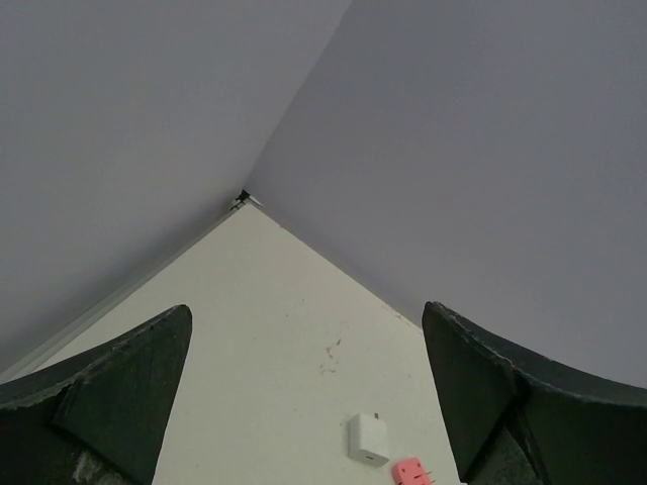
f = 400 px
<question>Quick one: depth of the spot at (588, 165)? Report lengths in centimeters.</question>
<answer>69</answer>
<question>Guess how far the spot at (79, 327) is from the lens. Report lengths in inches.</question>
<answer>19</answer>
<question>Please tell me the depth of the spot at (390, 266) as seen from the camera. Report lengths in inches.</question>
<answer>35</answer>
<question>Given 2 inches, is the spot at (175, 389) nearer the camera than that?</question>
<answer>No</answer>
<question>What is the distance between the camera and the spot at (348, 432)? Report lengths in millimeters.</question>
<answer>584</answer>
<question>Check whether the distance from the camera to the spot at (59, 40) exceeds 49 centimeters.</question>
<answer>No</answer>
